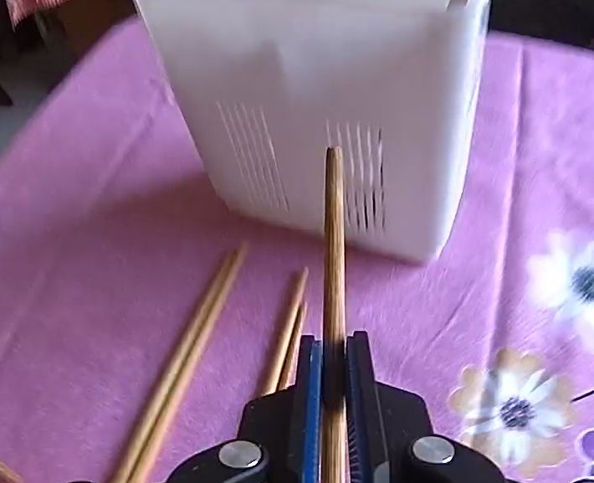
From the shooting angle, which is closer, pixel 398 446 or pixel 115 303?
pixel 398 446

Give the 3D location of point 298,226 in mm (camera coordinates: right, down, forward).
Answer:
(1, -8, 291)

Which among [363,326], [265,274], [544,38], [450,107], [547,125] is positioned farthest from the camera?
[544,38]

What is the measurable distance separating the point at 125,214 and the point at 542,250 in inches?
10.00

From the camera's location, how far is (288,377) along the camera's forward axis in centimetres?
24.4

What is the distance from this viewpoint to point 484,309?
0.249m

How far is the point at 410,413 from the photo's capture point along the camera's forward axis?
0.298ft

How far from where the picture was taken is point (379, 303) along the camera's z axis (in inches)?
10.24

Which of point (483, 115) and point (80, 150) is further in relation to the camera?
point (80, 150)

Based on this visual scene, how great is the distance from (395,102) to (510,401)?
0.147m

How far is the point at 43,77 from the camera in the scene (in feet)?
5.777

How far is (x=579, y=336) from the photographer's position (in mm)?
230

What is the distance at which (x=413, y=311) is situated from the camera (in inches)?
10.03

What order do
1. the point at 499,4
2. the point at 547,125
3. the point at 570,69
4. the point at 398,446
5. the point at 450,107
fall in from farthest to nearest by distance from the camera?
the point at 499,4 > the point at 570,69 > the point at 547,125 > the point at 450,107 > the point at 398,446

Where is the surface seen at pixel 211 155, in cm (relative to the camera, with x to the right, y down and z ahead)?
(-4.6, -4.5, 26.8)

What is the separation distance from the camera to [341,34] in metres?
0.165

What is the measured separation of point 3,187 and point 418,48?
341mm

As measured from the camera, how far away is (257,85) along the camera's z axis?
0.676 ft

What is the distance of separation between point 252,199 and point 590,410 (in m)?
0.211

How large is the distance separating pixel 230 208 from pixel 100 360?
11.9 cm

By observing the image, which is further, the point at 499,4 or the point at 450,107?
the point at 499,4

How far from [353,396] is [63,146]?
14.08 inches

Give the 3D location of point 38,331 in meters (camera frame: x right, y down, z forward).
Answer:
(-0.157, 0.055, 0.281)
